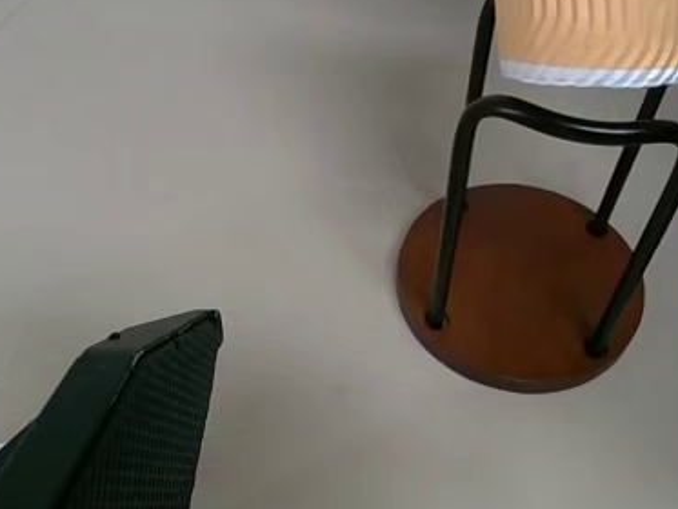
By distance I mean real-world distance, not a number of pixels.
pixel (424,369) / pixel (509,304) distance = 4.4cm
pixel (424,369) z distance from camera = 28.6cm
lens-to-pixel (468,344) distance = 28.0cm
distance from camera to pixel (648,393) = 27.7cm
sensor-to-pixel (351,337) distance = 29.6cm
